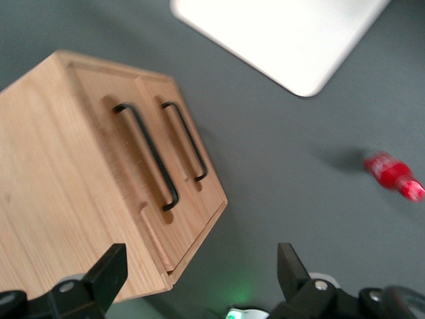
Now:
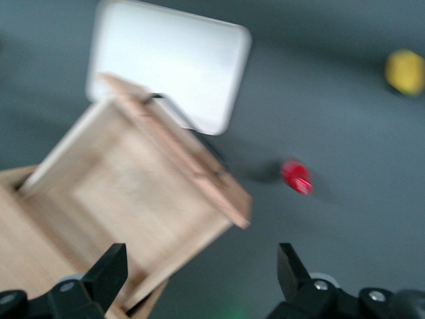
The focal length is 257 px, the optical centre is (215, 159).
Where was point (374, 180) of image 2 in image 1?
out of view
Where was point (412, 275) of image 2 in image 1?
out of view
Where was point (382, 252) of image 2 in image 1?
out of view
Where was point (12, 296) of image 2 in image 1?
on the gripper
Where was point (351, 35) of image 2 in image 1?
out of view
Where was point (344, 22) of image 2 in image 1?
out of view
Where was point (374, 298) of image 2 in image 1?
on the gripper
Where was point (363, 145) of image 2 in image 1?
out of view
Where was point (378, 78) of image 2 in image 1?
out of view
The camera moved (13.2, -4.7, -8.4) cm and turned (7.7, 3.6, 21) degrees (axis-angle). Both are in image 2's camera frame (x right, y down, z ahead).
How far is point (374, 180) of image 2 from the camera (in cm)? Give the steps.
Match in image 1: out of view, so can't triangulate
Estimated depth ≈ 60.7 cm
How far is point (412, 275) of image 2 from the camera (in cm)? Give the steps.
Match in image 1: out of view, so can't triangulate
Estimated depth ≈ 63.2 cm
